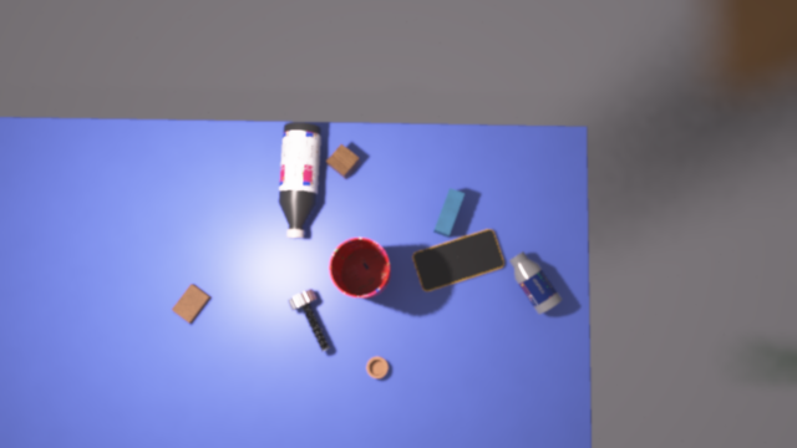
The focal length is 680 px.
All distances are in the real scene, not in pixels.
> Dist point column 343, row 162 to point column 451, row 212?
About 21.0 centimetres.
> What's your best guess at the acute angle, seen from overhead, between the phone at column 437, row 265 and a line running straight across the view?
About 18 degrees.
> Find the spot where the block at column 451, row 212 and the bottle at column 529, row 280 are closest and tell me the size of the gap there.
About 11.4 centimetres.
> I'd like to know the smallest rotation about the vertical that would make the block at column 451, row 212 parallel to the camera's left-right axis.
About 69 degrees.
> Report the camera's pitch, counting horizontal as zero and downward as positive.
About 83 degrees.
